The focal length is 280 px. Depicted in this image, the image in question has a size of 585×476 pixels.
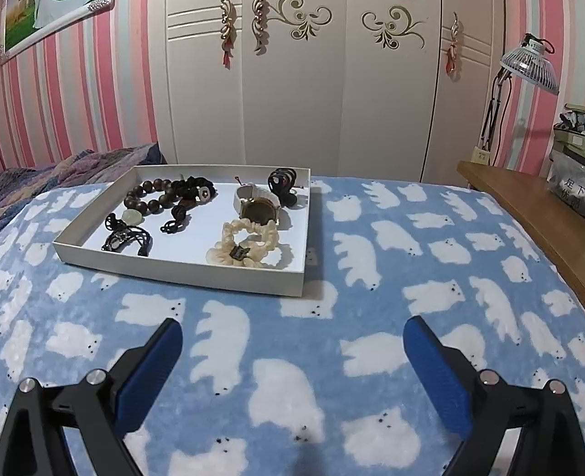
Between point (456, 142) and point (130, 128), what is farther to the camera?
point (130, 128)

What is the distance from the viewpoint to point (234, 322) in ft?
0.820

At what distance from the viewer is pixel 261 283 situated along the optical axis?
268 mm

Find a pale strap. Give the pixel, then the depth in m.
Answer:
(256,207), 0.345 m

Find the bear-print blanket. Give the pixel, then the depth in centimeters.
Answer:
[363, 257], 32.8 centimeters

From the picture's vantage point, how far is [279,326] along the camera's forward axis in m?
0.248

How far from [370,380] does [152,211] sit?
1.209 ft

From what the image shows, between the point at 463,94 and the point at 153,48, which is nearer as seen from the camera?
the point at 153,48

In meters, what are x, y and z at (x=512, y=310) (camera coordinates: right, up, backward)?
(0.261, -0.086, -0.250)

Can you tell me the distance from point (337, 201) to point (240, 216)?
160 millimetres

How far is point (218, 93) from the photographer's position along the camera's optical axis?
3.287 ft

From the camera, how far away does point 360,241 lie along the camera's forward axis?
35.3 centimetres

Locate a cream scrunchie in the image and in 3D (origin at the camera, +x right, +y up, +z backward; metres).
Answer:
(247, 243), at (-0.052, -0.007, -0.323)

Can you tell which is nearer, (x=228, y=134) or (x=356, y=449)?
(x=356, y=449)

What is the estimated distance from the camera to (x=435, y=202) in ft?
1.439

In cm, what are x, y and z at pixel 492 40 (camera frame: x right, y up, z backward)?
(93.7, 91.9, -80.6)

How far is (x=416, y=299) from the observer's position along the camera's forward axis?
0.274 metres

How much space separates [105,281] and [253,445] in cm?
24.7

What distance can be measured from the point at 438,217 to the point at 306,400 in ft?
1.121

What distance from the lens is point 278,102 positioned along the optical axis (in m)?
1.039
